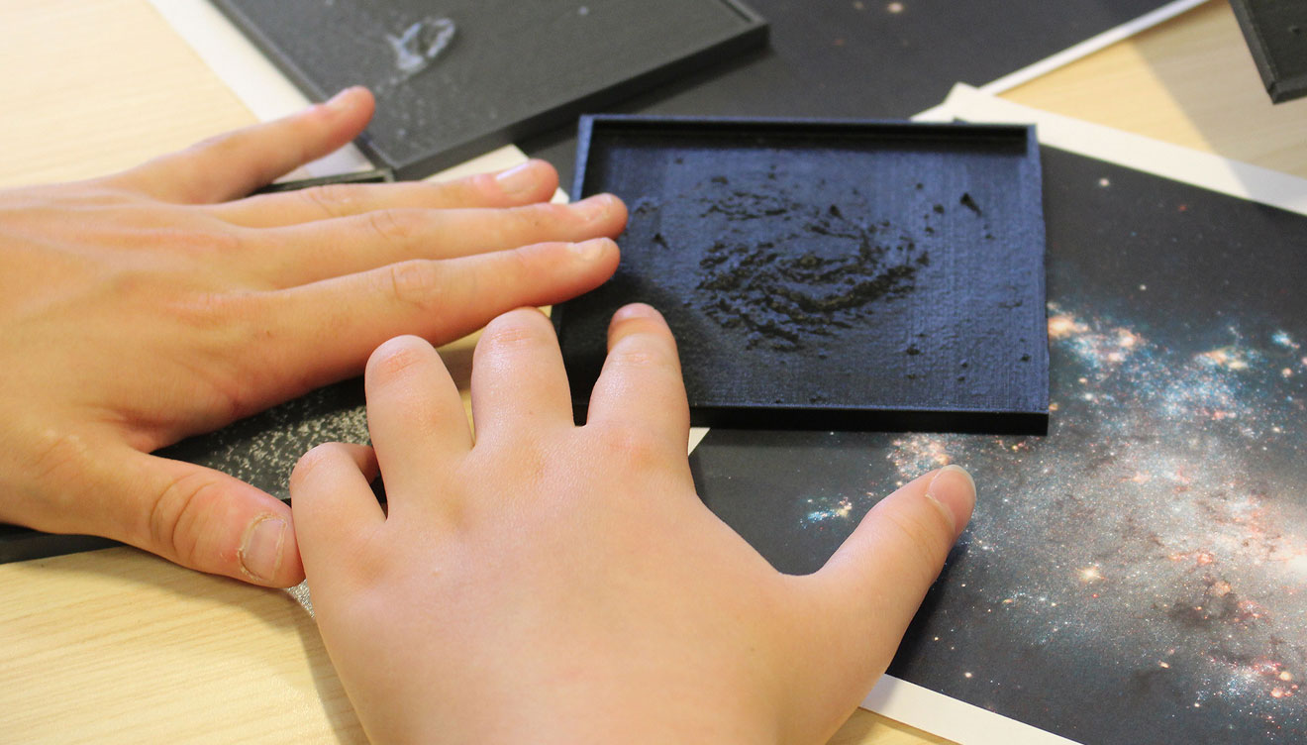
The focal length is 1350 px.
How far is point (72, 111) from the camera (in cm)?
41.4
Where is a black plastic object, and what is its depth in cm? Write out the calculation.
Position in the image: (828, 269)
Endpoints: (576, 191), (1044, 305)
Size in the image = sqrt((1044 - 576)^2 + (305 - 191)^2) = 482 px
Physical size: about 12.0 cm
Distance from the camera = focal length * physical size / size in the image = 1350 * 12.0 / 482 = 33.6 cm
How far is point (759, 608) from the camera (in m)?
0.260
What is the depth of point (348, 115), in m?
0.385
